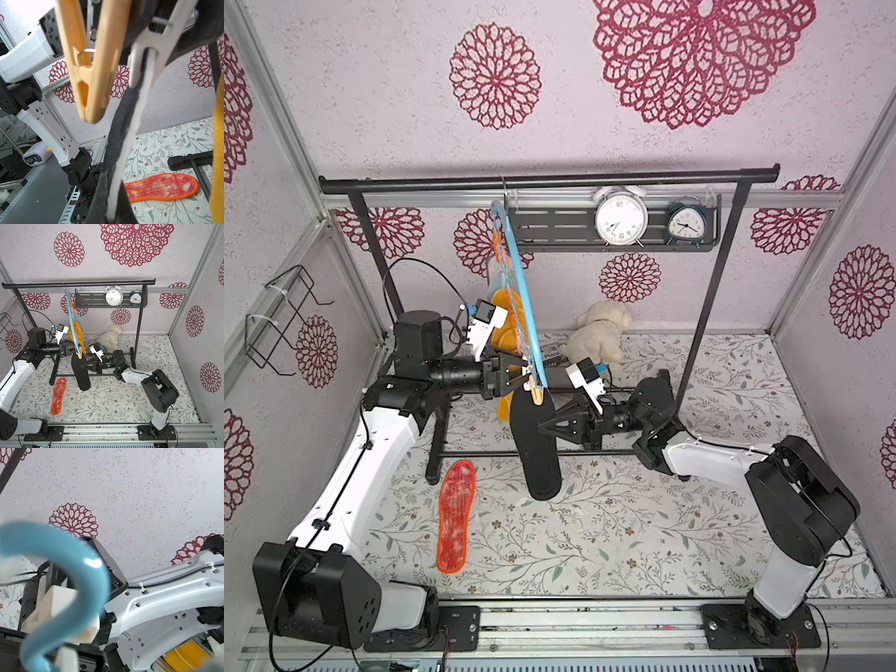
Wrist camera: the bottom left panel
- measured depth of point (75, 505): 80 cm
- farther of point (169, 600) and point (66, 481): point (66, 481)
- point (214, 453) z distance from camera: 75 cm
- viewer distance to point (194, 622): 51 cm
- farther item, point (114, 485) vs point (117, 605): point (114, 485)
- point (169, 600)–point (75, 505) distance: 52 cm
- distance between point (194, 622) and point (114, 485): 44 cm
